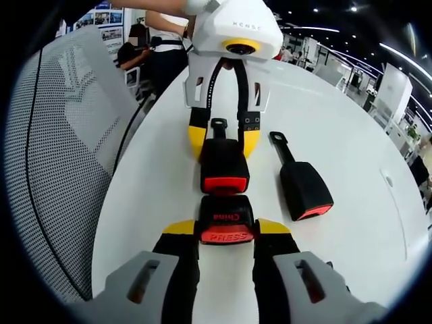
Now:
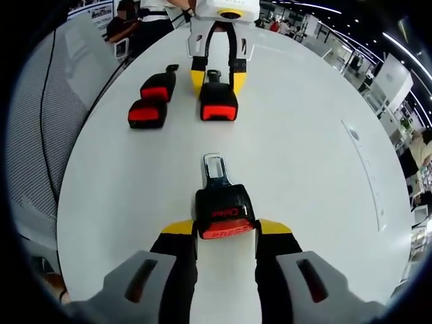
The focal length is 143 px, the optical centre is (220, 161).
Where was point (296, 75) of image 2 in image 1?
[333, 121]
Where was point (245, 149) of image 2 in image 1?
[326, 238]
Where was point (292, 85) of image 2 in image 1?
[336, 137]
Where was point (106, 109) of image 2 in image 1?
[136, 181]
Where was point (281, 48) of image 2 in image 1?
[305, 84]
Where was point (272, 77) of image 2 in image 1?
[319, 130]
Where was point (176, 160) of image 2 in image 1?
hidden
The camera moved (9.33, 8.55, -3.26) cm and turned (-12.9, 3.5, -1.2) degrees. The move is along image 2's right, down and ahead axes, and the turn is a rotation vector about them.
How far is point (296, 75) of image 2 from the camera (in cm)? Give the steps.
Match in image 1: (333, 121)
Lens distortion: too large to triangulate
Depth ≈ 35.3 cm
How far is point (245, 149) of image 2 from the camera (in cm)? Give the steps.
Match in image 1: (326, 238)
Lens distortion: too large to triangulate
Depth ≈ 18.5 cm
